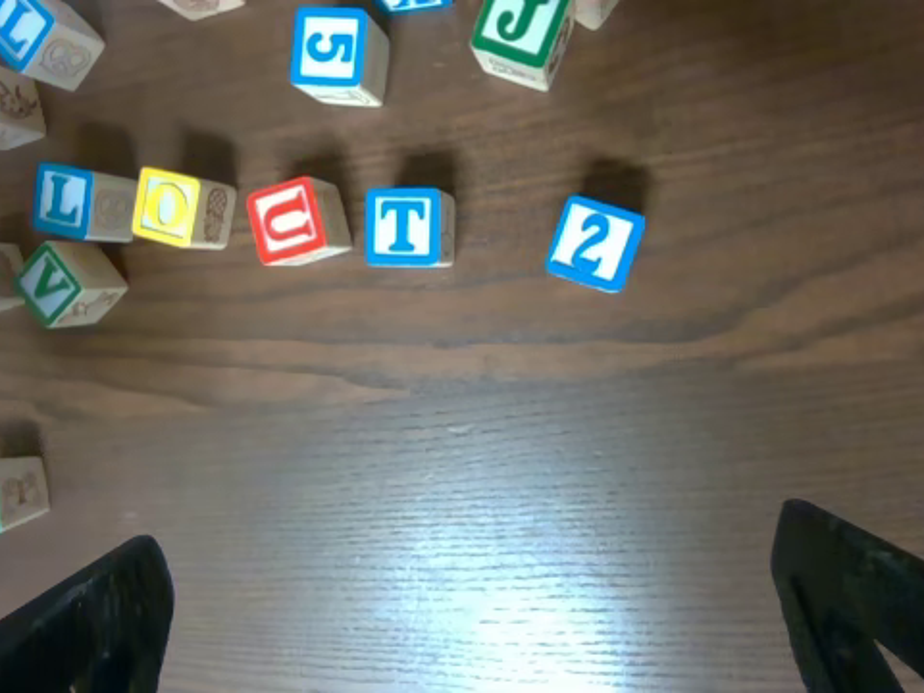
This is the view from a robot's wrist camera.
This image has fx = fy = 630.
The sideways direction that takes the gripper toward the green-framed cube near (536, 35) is right.
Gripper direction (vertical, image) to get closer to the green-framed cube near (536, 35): up.
